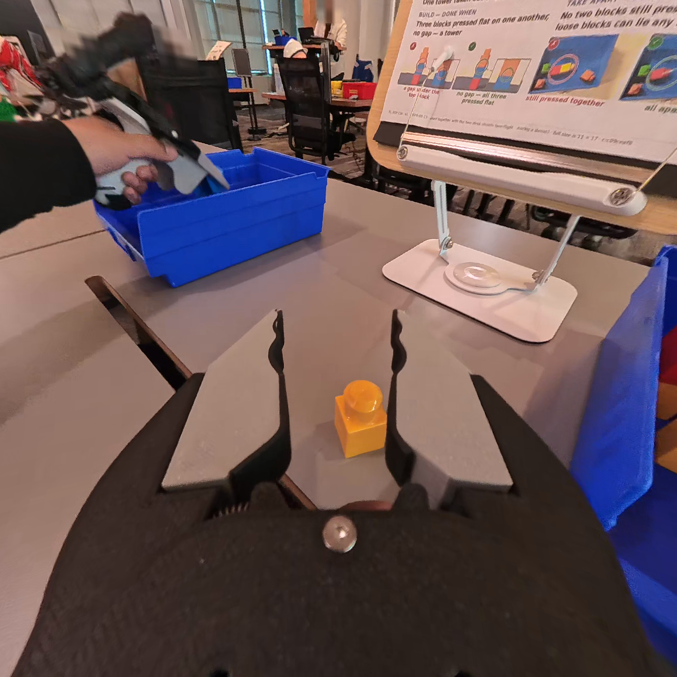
What's the z-distance of the spot at pixel (90, 440) from the camera? Reply in plain English.
The picture puts the spot at pixel (90, 440) at a depth of 222mm.

Quick check: how far is the spot at pixel (71, 465) from the spot at pixel (583, 289)? Reply in plain English.
Measured point to point, the spot at pixel (71, 465) and the spot at pixel (583, 289) are 582mm apart.

which is deeper the spot at pixel (71, 465) or the spot at pixel (334, 299)
Reply in plain English.
As for the spot at pixel (71, 465) and the spot at pixel (334, 299), the farther away is the spot at pixel (334, 299).

